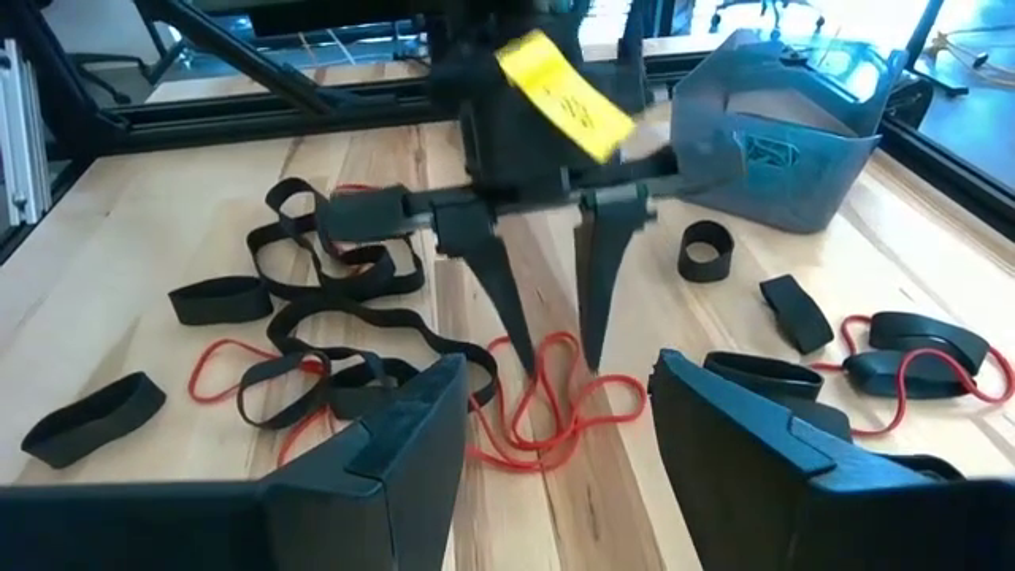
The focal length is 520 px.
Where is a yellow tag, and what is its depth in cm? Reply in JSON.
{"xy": [597, 126], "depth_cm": 16.7}
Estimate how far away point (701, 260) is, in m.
0.350
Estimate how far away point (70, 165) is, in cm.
47.3
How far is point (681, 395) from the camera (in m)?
0.088
